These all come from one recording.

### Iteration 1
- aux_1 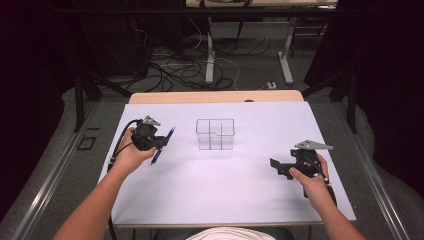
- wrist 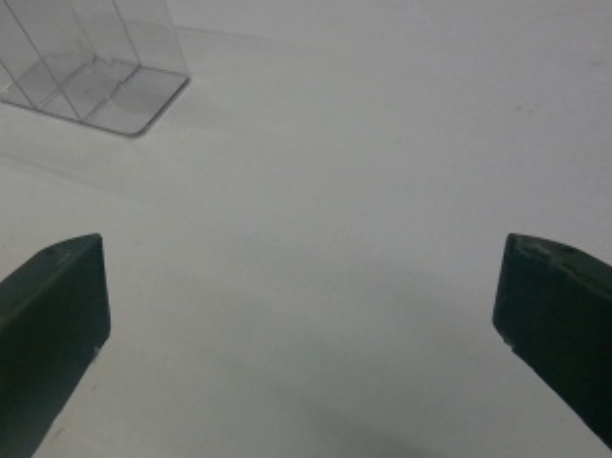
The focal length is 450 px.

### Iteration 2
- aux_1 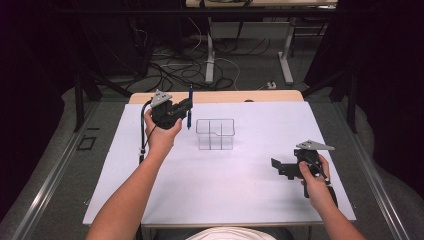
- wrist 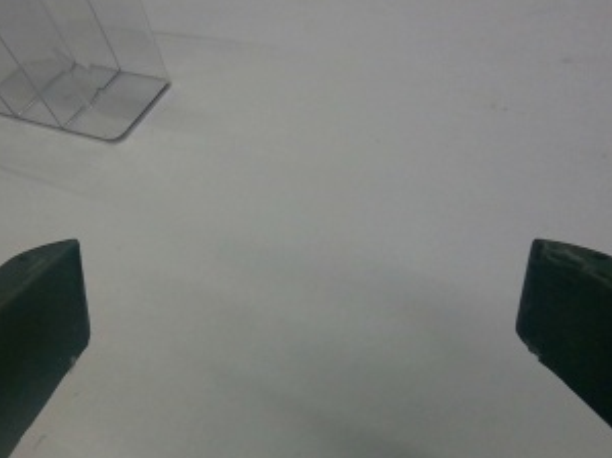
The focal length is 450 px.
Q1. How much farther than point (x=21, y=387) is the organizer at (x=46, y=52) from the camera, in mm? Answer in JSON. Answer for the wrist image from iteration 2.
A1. {"value_mm": 129}

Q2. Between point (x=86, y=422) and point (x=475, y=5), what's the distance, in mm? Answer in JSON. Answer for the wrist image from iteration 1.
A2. {"value_mm": 305}

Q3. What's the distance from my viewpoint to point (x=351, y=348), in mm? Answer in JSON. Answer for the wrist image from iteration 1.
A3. {"value_mm": 163}

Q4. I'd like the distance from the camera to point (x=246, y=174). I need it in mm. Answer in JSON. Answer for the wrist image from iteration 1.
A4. {"value_mm": 217}

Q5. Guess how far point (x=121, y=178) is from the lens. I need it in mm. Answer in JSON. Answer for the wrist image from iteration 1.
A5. {"value_mm": 225}

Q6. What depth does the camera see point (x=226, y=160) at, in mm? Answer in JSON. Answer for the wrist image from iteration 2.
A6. {"value_mm": 225}

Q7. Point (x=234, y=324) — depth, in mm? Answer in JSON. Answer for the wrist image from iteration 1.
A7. {"value_mm": 172}

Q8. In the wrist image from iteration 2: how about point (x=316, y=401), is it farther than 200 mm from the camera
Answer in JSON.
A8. {"value": false}

